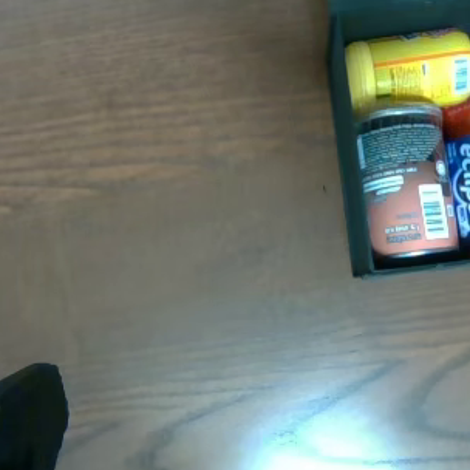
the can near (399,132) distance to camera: 34 cm
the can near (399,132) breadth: 6 cm
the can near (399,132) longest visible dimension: 10 cm
